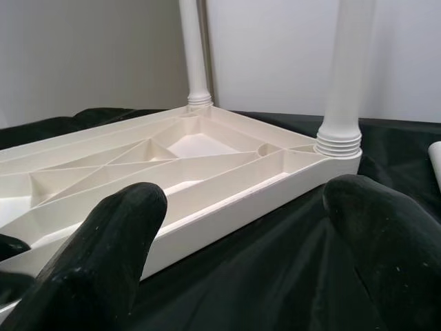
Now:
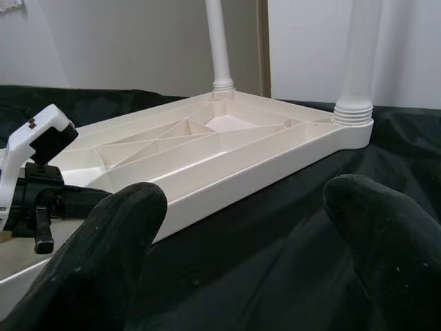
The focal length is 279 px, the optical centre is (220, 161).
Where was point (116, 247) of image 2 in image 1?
on the gripper
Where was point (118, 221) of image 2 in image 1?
on the gripper
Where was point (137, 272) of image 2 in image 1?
on the gripper
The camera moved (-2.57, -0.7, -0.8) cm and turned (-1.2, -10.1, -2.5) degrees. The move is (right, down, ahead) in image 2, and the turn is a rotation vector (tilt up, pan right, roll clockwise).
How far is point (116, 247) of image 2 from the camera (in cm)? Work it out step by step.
Match in image 1: it moves with the camera, so can't triangulate
Estimated depth ≈ 6.6 cm
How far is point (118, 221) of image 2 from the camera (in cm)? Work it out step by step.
Match in image 1: it moves with the camera, so can't triangulate
Estimated depth ≈ 7.0 cm
